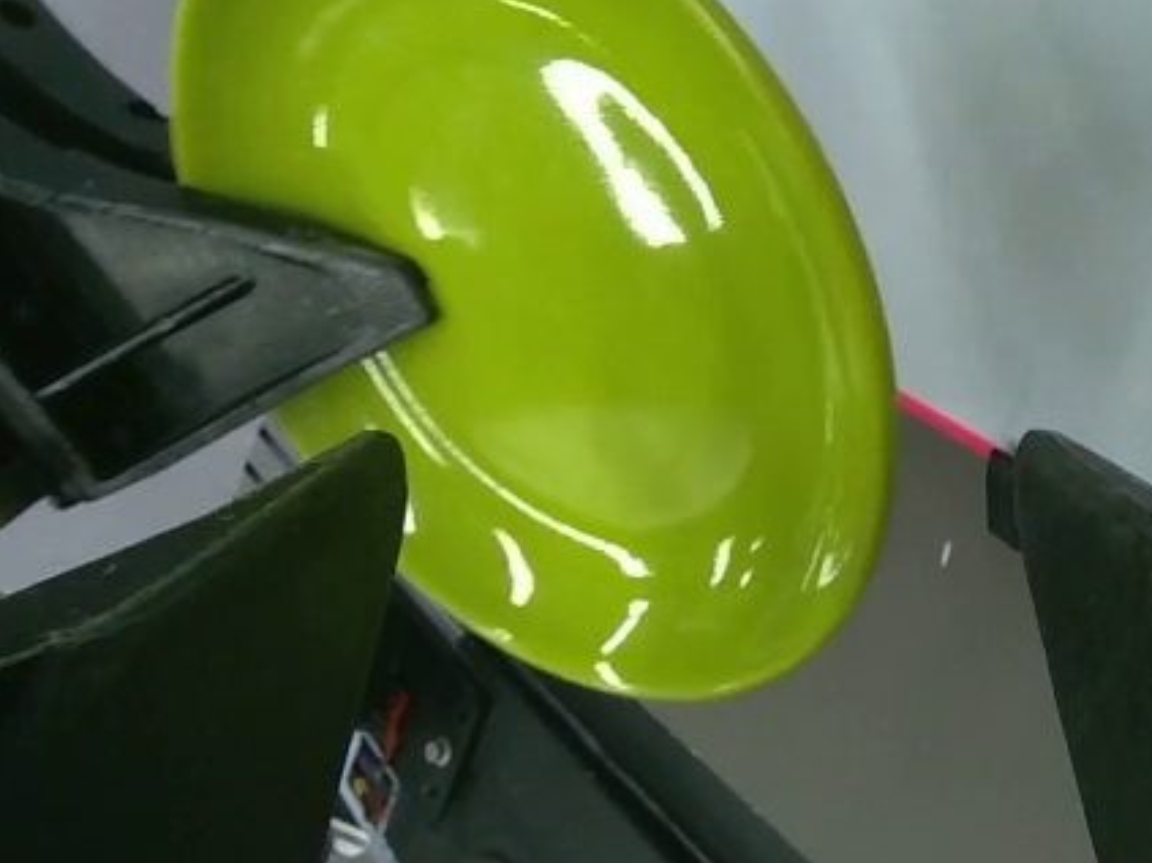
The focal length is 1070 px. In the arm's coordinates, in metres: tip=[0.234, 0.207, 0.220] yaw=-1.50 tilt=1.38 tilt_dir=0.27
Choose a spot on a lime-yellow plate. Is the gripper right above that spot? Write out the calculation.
Lime-yellow plate: pixel (442, 55)
Going straight down, the gripper lands at: (792, 477)
Offset right in the image ~ -0.030 m
Offset up in the image ~ 0.066 m
Image right, in the arm's axes = (cos(yaw), sin(yaw)) = (cos(-1.50), sin(-1.50)) = (0.071, -0.997)
Image up, in the arm's axes = (-sin(yaw), cos(yaw)) = (0.997, 0.071)
Move = offset right * image right + offset up * image up = -0.030 * (0.071, -0.997) + 0.066 * (0.997, 0.071) = (0.064, 0.035) m
New position = tip + move = (0.234, 0.207) + (0.064, 0.035) = (0.298, 0.242) m
Distance to move = sqrt(0.064**2 + 0.035**2) = 0.073 m
Lined up (within 0.02 m)? 0.073 >= 0.02, so no
